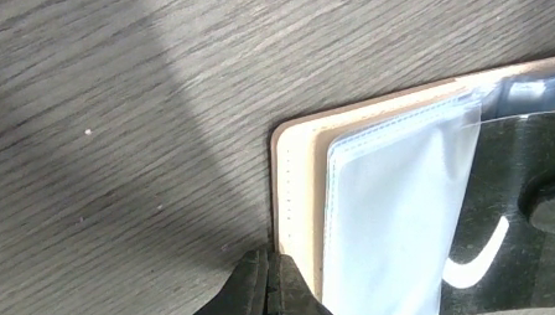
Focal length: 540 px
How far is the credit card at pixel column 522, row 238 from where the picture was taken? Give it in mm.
~189 millimeters.
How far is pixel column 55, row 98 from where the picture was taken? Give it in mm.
~105 millimeters.
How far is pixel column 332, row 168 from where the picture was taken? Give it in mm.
~143 millimeters.
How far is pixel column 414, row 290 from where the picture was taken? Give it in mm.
~183 millimeters.
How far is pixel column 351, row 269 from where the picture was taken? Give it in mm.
~164 millimeters.
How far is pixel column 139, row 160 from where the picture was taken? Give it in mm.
~119 millimeters.
